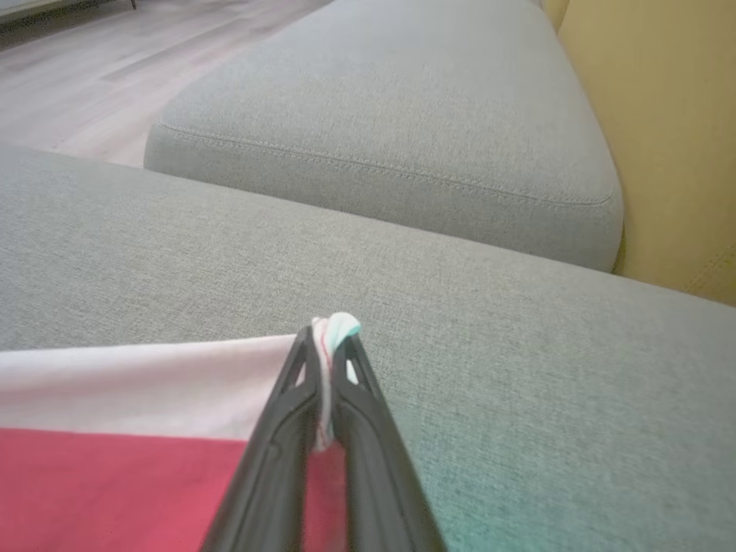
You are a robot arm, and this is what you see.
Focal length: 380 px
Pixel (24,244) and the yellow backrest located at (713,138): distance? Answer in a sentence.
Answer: As the crow flies, pixel (24,244) to the yellow backrest located at (713,138) is 53.1 cm.
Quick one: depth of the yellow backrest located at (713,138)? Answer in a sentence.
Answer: Measured from the camera, the yellow backrest located at (713,138) is 35.8 cm away.
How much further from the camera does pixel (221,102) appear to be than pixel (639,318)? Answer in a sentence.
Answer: Subtracting the depth of pixel (639,318) from that of pixel (221,102) gives 23.6 cm.
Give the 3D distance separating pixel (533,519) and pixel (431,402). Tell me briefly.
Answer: As the crow flies, pixel (533,519) to pixel (431,402) is 4.9 cm.
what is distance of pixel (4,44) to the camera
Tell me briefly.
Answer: The camera depth at pixel (4,44) is 179.7 cm.
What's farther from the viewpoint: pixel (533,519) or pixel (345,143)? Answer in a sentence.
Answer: Ranking pixel (533,519) and pixel (345,143) by depth, the farther comes out as pixel (345,143).
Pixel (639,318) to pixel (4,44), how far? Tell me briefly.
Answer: The 3D distance between pixel (639,318) and pixel (4,44) comes to 288.7 cm.
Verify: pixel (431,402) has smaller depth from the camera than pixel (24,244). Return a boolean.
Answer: True
